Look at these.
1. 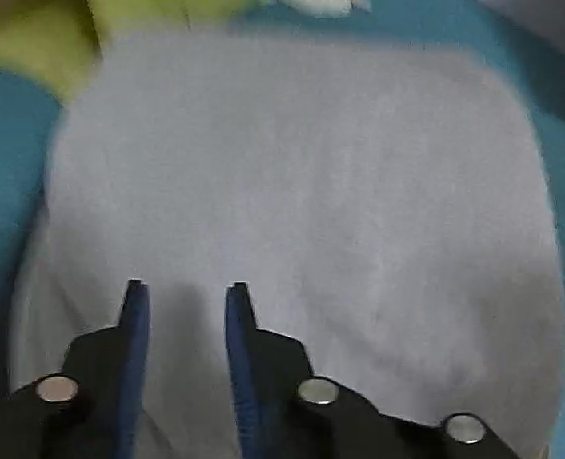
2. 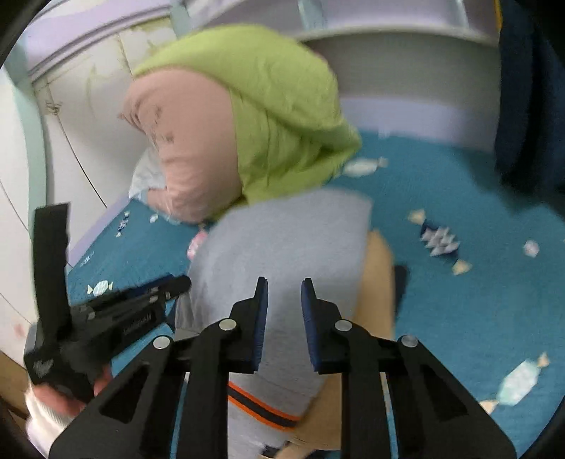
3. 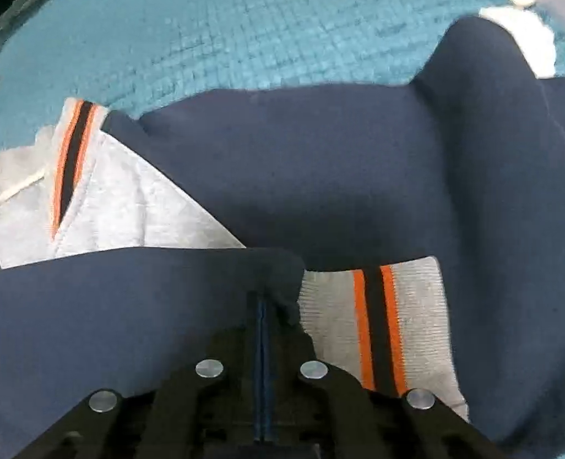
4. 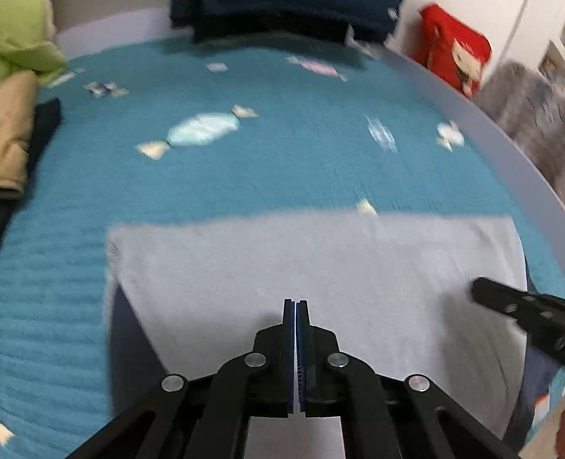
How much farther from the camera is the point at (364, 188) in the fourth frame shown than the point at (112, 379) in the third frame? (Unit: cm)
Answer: 16.3cm
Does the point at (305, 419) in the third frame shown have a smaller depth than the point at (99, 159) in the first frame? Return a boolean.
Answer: true
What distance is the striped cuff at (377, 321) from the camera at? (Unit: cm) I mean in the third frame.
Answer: approximately 11.2cm
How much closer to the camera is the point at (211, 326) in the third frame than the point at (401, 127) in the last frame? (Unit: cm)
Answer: 29.2cm
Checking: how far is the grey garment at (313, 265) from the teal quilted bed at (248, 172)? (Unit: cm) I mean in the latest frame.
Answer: approximately 13.3cm
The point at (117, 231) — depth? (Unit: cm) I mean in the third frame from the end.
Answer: approximately 70.2cm
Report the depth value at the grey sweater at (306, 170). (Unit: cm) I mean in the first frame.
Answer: approximately 20.3cm
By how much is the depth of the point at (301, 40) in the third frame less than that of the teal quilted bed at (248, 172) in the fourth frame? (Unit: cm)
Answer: 8.5cm
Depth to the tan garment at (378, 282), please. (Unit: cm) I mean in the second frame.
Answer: approximately 19.7cm
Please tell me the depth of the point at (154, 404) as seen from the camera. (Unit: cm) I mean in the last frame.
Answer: approximately 5.3cm
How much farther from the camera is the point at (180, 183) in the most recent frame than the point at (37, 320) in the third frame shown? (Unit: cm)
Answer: 11.4cm
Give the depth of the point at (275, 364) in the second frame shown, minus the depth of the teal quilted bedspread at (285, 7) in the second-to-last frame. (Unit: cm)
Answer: -5.2cm
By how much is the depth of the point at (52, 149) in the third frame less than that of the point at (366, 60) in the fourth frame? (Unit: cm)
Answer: 52.6cm
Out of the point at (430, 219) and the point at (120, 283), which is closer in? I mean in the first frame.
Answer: the point at (120, 283)
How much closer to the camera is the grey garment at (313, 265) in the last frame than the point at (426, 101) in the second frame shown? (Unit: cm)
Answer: 30.5cm
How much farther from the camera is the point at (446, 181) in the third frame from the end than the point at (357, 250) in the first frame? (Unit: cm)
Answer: 22.7cm
